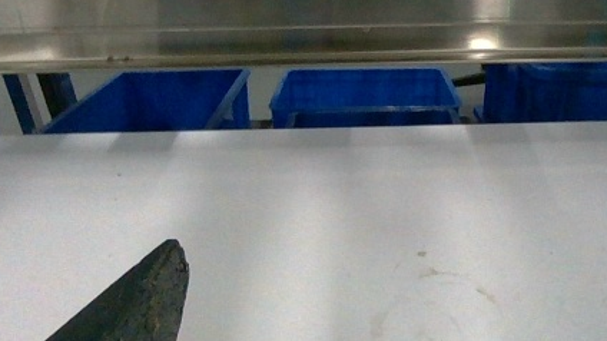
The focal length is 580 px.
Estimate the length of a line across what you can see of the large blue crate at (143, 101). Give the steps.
Real size ~ 35.3 cm
Edge pixels: (77, 103), (246, 99)
Size in the image = sqrt((246 - 77)**2 + (103 - 99)**2) = 169 px
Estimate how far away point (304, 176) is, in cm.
48.0
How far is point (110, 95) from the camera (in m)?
1.347
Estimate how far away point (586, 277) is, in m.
0.380
